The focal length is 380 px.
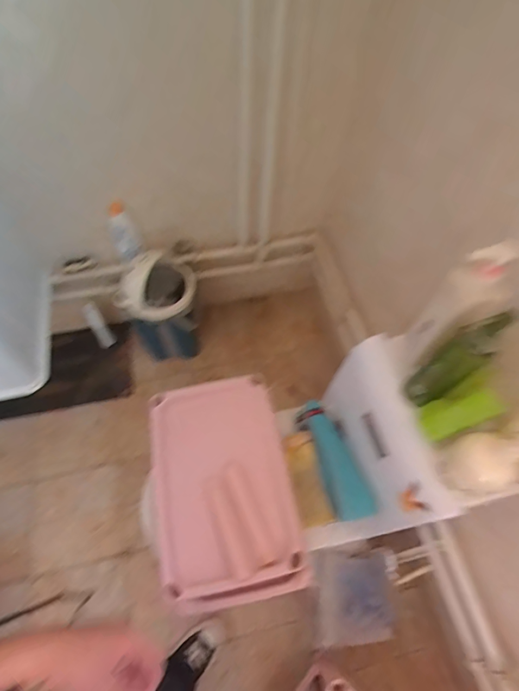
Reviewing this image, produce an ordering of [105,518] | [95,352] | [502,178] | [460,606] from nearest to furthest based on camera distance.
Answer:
[502,178] → [460,606] → [105,518] → [95,352]

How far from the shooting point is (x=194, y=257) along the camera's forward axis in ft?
4.27

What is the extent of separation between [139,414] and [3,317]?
0.63m

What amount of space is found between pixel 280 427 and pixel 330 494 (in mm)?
213

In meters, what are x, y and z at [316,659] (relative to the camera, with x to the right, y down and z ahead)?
(0.155, 0.852, 1.019)

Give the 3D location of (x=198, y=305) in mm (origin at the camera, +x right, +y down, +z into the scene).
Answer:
(-229, -153, 1420)

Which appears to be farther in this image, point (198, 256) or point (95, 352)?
point (95, 352)

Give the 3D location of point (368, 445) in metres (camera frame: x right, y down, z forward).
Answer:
(0.222, 0.205, 0.767)

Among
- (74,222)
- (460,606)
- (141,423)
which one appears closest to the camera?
(460,606)

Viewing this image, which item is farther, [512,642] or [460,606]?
[460,606]

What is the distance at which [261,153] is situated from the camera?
40.75 inches

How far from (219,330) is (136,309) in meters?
0.41

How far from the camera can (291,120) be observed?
983mm

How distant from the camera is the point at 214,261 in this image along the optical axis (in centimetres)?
134.0

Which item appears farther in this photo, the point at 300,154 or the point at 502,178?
the point at 300,154

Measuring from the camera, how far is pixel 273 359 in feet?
4.97

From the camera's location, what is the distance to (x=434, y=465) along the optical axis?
603 mm

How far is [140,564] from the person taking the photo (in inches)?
46.55

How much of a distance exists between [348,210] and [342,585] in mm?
1106

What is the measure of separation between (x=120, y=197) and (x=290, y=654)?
137.6 centimetres

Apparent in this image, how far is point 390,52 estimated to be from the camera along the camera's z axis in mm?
896

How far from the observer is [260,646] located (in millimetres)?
1082

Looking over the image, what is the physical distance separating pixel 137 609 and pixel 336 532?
0.72 metres
